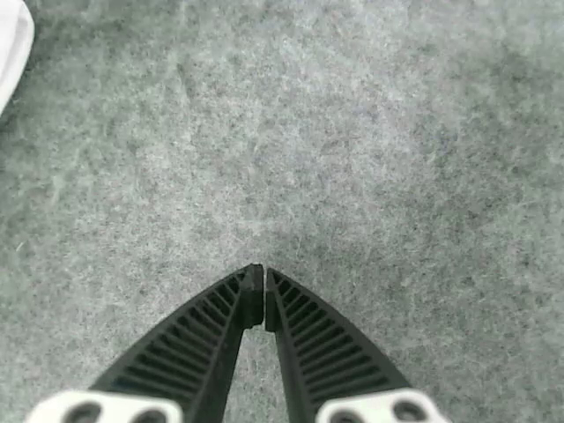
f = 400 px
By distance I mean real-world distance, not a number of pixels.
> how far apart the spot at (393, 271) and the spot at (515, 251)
~42mm
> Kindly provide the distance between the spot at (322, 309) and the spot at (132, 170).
~88mm
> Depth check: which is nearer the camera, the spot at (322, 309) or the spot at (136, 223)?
the spot at (322, 309)
